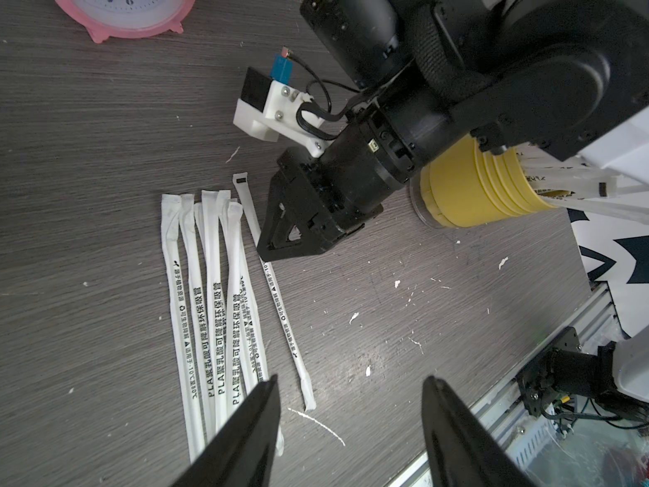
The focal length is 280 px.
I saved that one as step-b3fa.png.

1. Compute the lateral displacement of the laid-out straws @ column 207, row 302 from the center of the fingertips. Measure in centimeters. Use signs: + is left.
+12.4
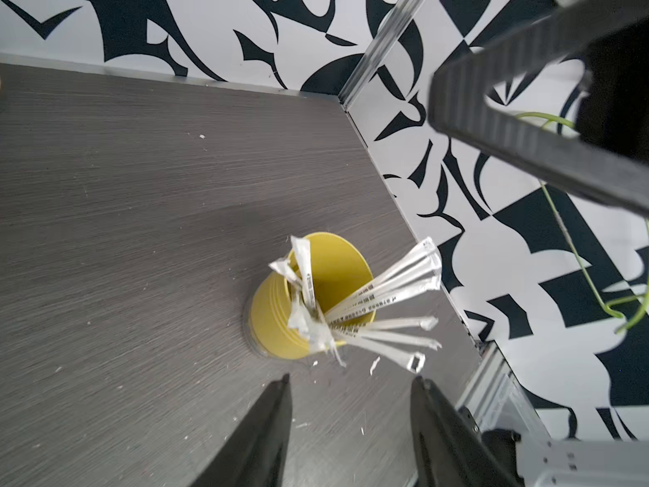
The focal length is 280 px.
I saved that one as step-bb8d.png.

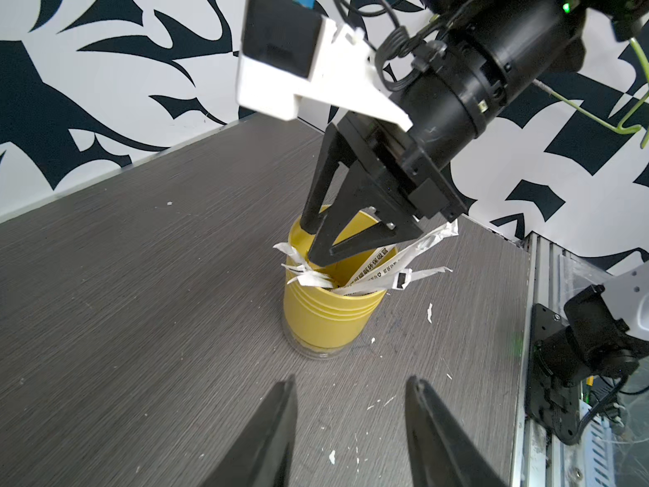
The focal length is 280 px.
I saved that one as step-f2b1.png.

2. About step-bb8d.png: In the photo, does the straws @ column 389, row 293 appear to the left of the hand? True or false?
false
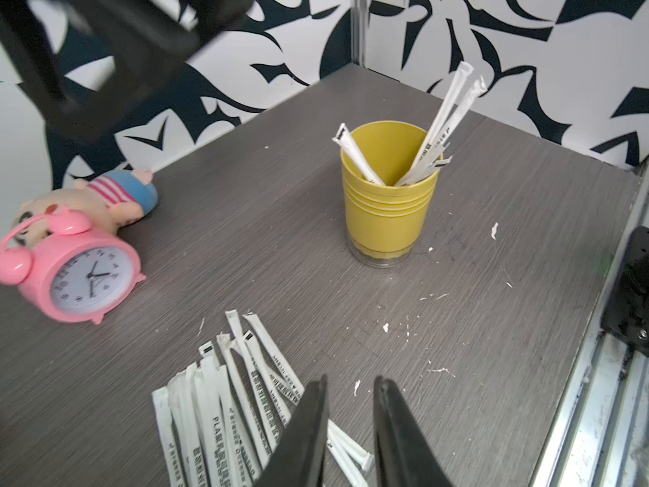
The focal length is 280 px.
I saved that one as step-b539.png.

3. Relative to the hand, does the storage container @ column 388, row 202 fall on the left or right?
right
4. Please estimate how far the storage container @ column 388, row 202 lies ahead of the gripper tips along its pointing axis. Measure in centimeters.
22.8
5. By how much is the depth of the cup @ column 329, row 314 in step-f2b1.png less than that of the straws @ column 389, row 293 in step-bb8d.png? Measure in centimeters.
4.2
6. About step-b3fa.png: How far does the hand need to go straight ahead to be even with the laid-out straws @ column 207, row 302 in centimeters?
13.6
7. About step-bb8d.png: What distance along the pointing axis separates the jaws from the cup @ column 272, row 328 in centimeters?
16.4
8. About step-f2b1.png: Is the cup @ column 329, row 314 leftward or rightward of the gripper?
left
